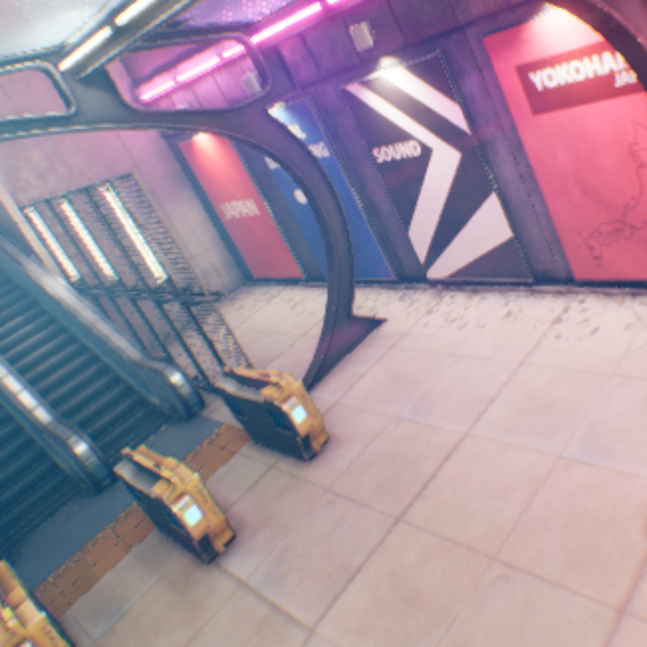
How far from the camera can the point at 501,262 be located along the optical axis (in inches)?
443

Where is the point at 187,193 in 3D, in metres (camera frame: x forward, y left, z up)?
(18.56, 3.76, 3.84)

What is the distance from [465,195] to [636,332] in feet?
12.3

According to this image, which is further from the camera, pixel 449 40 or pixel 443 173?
pixel 443 173

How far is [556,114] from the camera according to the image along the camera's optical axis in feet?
27.8

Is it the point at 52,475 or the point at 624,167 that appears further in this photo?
the point at 52,475

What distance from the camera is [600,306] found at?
384 inches

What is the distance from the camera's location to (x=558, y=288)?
10.6 metres

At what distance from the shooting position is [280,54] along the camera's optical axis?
36.8 feet

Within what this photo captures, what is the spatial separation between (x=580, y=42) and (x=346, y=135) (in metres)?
5.66

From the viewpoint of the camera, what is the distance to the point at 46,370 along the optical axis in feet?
51.5

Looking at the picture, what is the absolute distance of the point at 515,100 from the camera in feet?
29.0

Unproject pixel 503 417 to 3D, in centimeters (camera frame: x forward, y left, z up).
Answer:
(881, -252, -125)

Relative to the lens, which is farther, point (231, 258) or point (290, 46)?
point (231, 258)

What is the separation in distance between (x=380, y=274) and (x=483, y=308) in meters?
3.32

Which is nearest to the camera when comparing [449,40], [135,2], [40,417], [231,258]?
[135,2]

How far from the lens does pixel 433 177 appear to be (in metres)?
11.1

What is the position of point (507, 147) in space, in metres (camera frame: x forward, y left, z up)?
(9.68, -2.99, 2.86)

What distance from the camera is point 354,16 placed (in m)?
10.2

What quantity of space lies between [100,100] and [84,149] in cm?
782

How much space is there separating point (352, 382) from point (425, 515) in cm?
389

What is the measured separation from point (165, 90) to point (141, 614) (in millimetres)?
11708

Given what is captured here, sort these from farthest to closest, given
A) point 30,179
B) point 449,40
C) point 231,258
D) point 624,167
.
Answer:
point 231,258 → point 30,179 → point 449,40 → point 624,167
